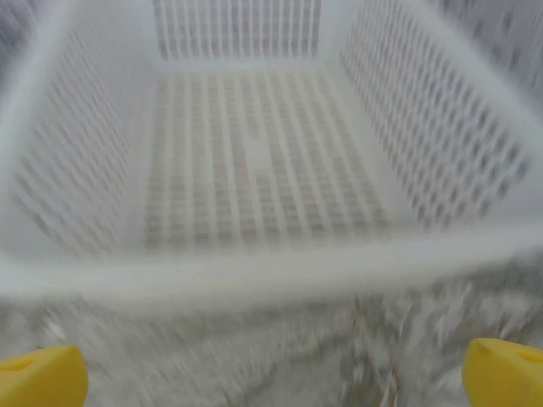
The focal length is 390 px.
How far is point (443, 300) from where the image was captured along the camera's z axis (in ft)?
0.803

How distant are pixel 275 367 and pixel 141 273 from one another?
117 millimetres

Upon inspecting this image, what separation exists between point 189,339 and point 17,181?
4.71 inches

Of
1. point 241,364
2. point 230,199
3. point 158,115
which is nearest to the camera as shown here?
point 241,364

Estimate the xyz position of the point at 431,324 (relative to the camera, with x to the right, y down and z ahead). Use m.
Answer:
(0.097, 0.074, 0.233)

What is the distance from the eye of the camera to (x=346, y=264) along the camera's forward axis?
0.441ft

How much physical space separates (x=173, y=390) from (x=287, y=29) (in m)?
0.348

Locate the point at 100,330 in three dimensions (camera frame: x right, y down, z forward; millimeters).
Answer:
(-98, 73, 219)

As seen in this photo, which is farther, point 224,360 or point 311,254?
point 224,360

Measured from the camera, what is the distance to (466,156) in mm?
231

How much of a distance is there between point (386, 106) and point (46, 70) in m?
0.242

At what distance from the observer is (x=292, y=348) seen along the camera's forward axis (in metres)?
0.219

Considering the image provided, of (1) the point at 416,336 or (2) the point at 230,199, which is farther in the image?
(2) the point at 230,199

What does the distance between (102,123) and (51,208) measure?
0.320 ft

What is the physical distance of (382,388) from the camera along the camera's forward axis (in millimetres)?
206

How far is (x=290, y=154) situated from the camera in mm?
322

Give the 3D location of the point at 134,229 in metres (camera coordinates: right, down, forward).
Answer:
(-0.092, 0.018, 0.260)

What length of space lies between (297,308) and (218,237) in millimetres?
71

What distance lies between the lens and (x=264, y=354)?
0.708 feet

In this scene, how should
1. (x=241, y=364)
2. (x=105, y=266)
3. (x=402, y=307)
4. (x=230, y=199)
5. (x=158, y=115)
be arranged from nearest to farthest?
(x=105, y=266)
(x=241, y=364)
(x=402, y=307)
(x=230, y=199)
(x=158, y=115)

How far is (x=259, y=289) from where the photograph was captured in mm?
130

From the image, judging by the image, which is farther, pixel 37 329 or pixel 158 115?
pixel 158 115

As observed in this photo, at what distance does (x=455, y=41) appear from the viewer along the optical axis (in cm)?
25.9
